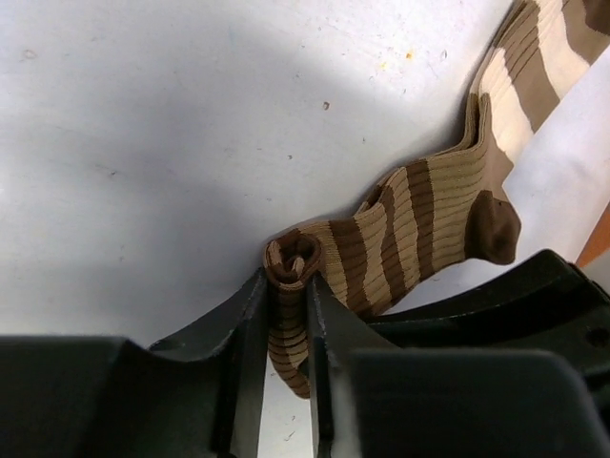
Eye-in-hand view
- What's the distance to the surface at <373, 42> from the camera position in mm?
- 136 millimetres.
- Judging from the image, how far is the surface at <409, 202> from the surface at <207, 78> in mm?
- 110 millimetres.
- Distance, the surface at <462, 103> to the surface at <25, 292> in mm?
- 189 millimetres.
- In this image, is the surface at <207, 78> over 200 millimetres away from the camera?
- No.
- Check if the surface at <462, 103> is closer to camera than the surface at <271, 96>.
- No.
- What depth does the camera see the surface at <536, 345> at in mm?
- 140 millimetres.
